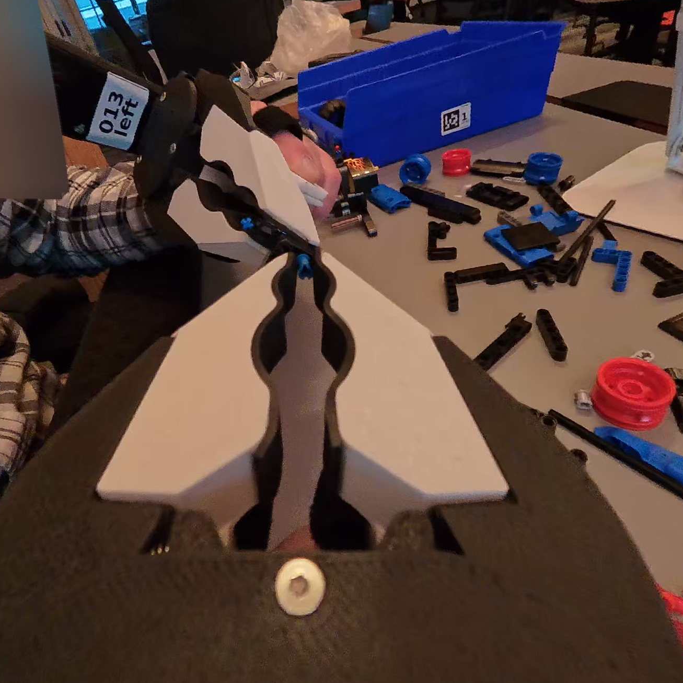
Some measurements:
Q1. Estimate depth: the spot at column 349, row 216. Measure in centimetres. Number only.
A1. 42.9

Q2. Of the spot at column 291, row 188 and the spot at column 74, row 466, which is a longer way from the camera?
A2. spot at column 291, row 188

Q3. What's the camera's distance to the spot at column 633, row 331? Measure in centimetres. Number only.
A3. 27.0

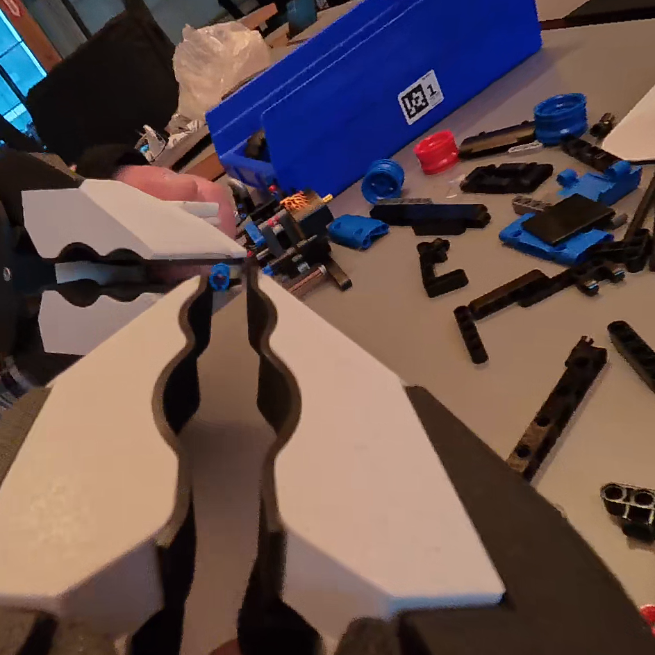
Q4. Estimate depth: the spot at column 583, row 591. Measure in centimetres. Number only.
A4. 7.0

Q5. Of the spot at column 592, row 167 and the spot at column 76, row 633, which is a longer way from the camera?
A5. spot at column 592, row 167

Q6. What's the camera's distance to the spot at column 404, row 285? Measure in centimetres. Number only.
A6. 36.2

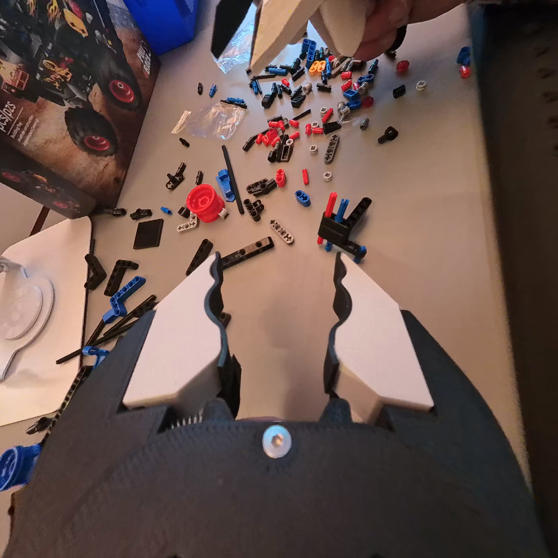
Q7. Estimate depth: the spot at column 424, row 321. Measure in centimetres. Number only.
A7. 15.4

Q8. Of the spot at column 7, row 497 and the spot at column 537, row 98, which is a longer way from the camera?
A8. spot at column 7, row 497

Q9. What's the camera's distance to the spot at column 180, row 25? Measure in centimetres. Number only.
A9. 33.1

